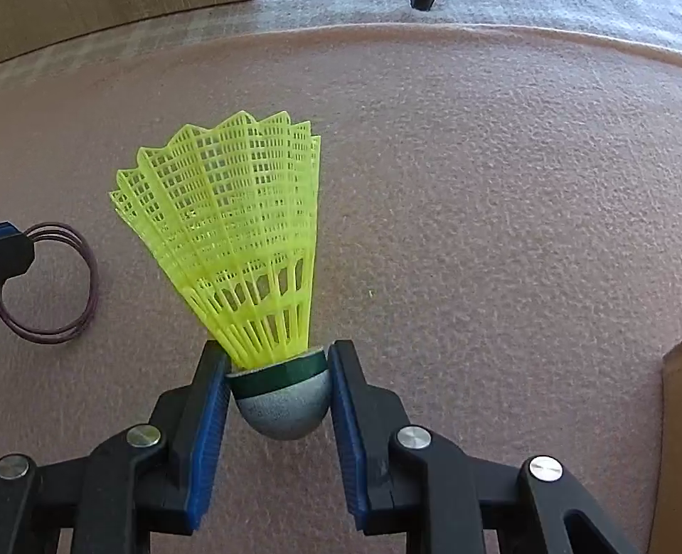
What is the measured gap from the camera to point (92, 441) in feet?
0.47

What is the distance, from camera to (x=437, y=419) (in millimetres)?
140

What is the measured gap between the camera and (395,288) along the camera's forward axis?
160 mm

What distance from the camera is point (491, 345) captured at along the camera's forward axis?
0.486 feet

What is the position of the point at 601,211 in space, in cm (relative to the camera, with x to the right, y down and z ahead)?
(11.3, -2.5, 16.4)

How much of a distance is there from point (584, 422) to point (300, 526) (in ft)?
0.34

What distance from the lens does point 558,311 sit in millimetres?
150

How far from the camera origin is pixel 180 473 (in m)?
0.07

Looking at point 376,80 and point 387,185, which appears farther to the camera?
point 376,80

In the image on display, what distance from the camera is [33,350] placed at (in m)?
0.16

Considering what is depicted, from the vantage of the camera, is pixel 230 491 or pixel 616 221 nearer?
pixel 230 491

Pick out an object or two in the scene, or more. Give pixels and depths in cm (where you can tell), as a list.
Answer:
- yellow plastic shuttlecock [237, 245]: 10.4 cm
- hair bands [62, 288]

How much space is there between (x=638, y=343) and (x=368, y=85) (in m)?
0.17

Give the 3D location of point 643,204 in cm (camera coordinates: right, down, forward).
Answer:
(13.9, -2.9, 16.3)

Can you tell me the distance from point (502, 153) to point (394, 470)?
0.15 m

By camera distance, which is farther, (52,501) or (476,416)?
(476,416)

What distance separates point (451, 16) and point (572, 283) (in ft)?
0.56

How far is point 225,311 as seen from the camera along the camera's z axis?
0.338 feet
